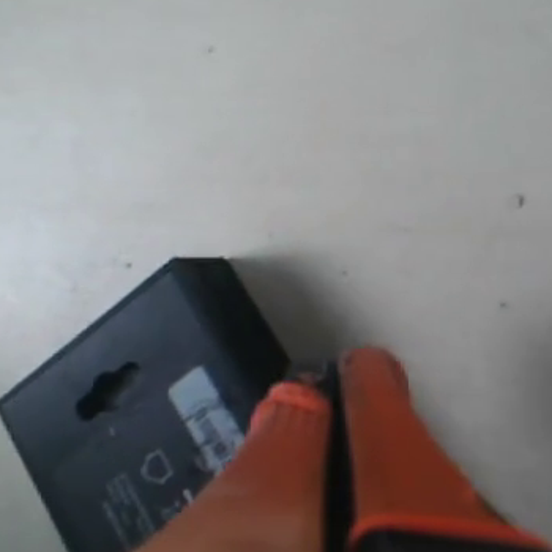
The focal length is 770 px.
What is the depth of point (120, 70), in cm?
18.7
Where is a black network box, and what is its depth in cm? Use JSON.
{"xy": [136, 412], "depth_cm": 15.3}
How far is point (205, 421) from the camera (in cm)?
14.8
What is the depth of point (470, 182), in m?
0.16
